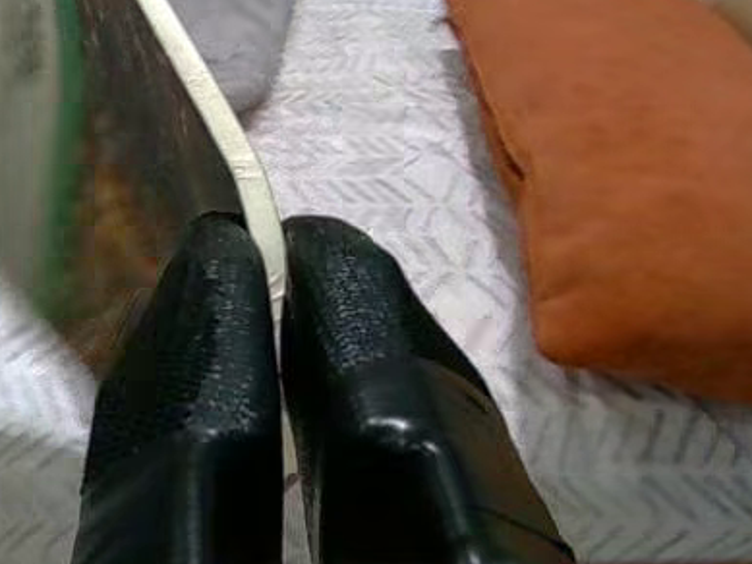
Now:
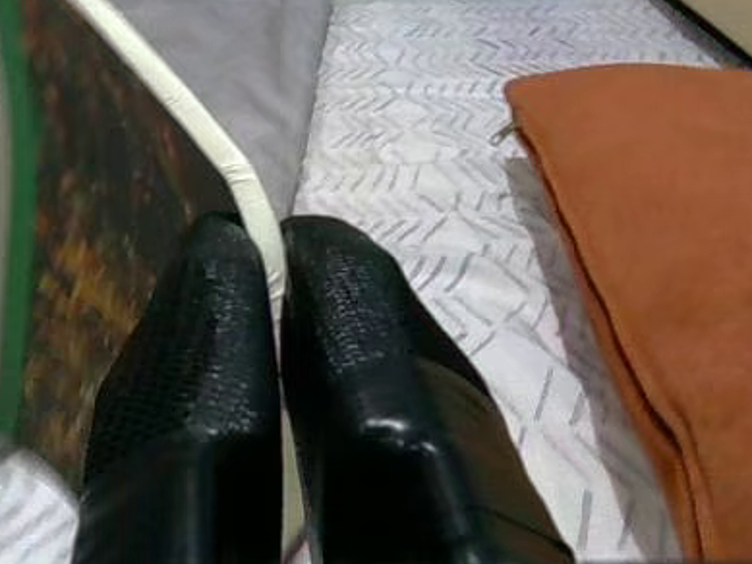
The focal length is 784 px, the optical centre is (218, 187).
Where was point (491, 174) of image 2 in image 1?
[430, 62]
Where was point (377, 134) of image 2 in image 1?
[342, 36]
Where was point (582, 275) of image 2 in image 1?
[481, 102]
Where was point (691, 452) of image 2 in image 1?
[528, 177]
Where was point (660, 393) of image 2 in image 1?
[516, 152]
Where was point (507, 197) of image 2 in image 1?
[440, 77]
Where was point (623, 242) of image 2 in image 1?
[508, 74]
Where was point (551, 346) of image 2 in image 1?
[461, 164]
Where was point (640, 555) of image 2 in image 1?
[504, 272]
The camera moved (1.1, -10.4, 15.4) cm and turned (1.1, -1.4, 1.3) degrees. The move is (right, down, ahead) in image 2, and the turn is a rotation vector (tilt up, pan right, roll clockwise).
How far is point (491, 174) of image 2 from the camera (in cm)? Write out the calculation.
Match in image 1: (430, 62)
Lens distortion: small
Corrected for the turn = (430, 62) rotated by (-1.1, 1.4, -1.3) degrees = (447, 72)
Disparity in y = 72 - 174 = -102 px
Pixels from centre = 72 - 187 = -115 px
Depth = (focal length * move down - pixels from centre * move ahead) / disparity = (784 * (-10.4) - (-115) * 15.4) / (-102) = (-8153.6 - (-1771)) / (-102) = -6382.6 / (-102) = 62.6 cm
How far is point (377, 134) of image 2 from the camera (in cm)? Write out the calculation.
Match in image 1: (342, 36)
Lens distortion: small
Corrected for the turn = (342, 36) rotated by (-1.1, 1.4, -1.3) degrees = (358, 48)
Disparity in y = 48 - 134 = -86 px
Pixels from centre = 48 - 187 = -139 px
Depth = (focal length * move down - pixels from centre * move ahead) / disparity = (784 * (-10.4) - (-139) * 15.4) / (-86) = (-8153.6 - (-2140.6)) / (-86) = -6013 / (-86) = 69.9 cm
